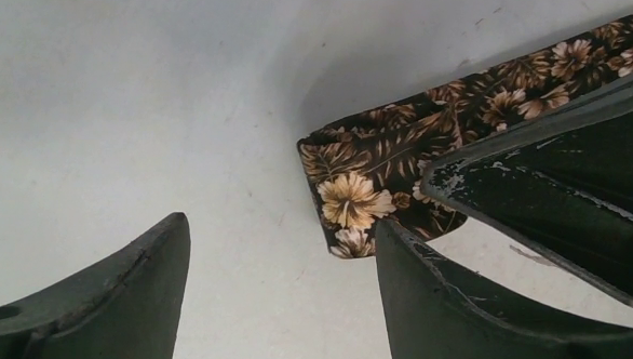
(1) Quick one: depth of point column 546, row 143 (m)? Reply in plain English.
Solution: Looking through the camera, point column 546, row 143 is about 0.148m away.
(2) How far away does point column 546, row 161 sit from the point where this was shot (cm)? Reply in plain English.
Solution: Point column 546, row 161 has a depth from the camera of 15.0cm.
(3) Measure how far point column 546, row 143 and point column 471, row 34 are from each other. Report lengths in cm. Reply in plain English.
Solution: Measured point to point, point column 546, row 143 and point column 471, row 34 are 9.6cm apart.
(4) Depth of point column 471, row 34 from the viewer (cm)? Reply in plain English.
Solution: Point column 471, row 34 appears at a camera distance of 22.5cm.
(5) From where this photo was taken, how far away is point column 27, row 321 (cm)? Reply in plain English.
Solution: From the lens, point column 27, row 321 is about 6.8cm away.
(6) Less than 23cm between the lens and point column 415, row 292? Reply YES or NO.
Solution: YES
